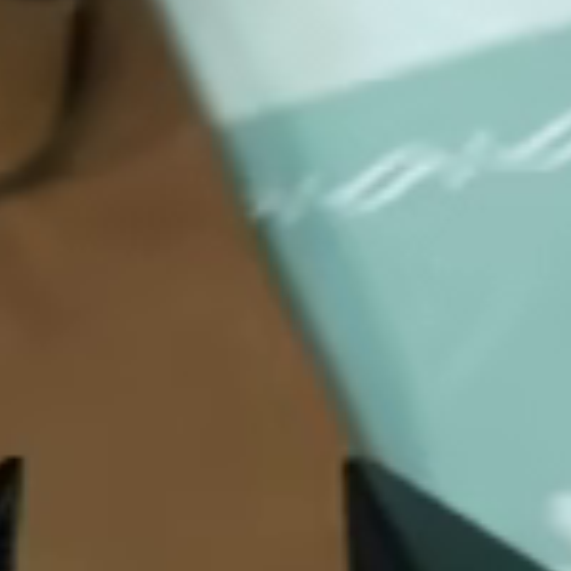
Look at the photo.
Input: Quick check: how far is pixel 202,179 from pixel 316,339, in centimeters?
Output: 4.1
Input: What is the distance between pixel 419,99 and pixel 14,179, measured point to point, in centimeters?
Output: 9.4
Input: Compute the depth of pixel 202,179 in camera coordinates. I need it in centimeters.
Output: 26.7
